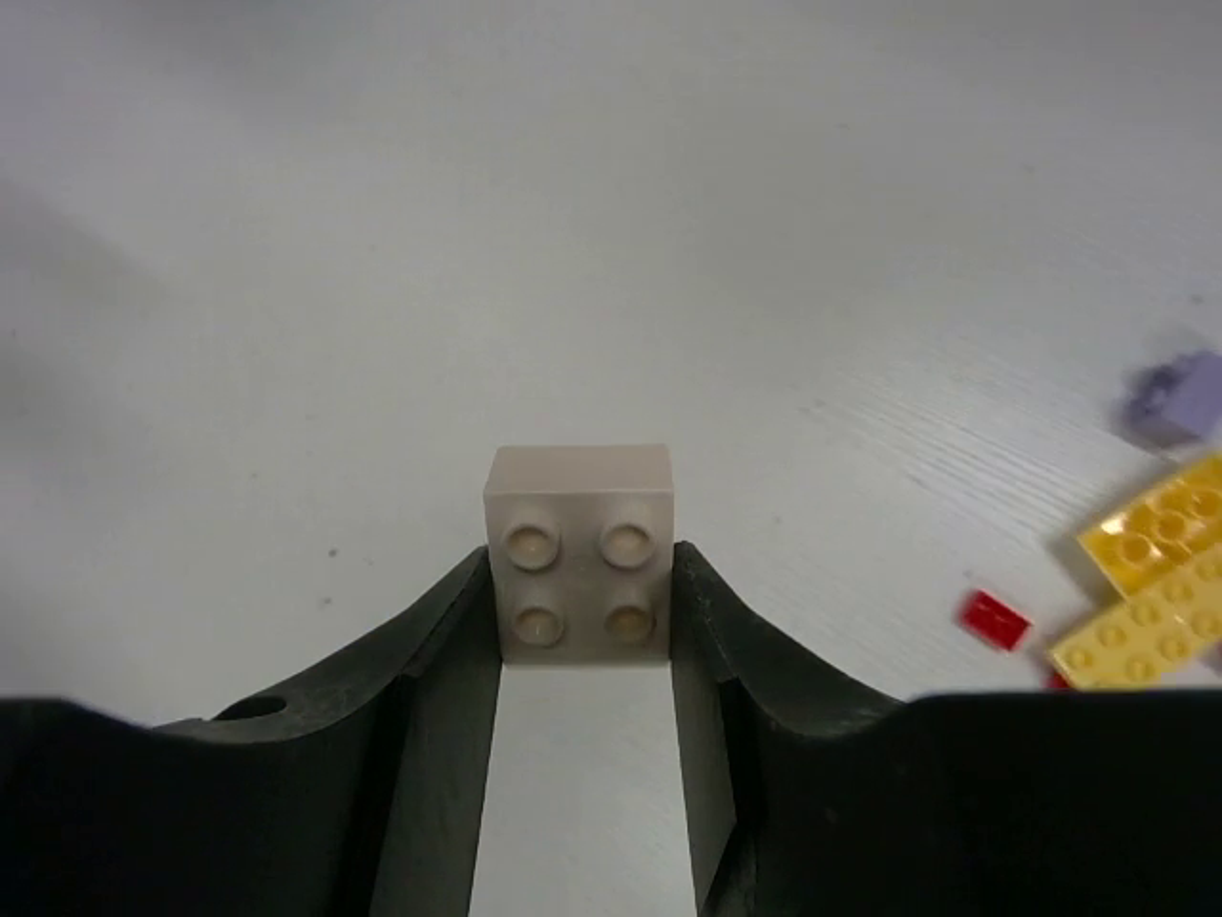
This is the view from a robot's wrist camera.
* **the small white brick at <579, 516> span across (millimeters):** 30
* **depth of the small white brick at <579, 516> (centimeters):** 12.4
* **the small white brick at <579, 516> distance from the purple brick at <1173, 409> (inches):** 11.2
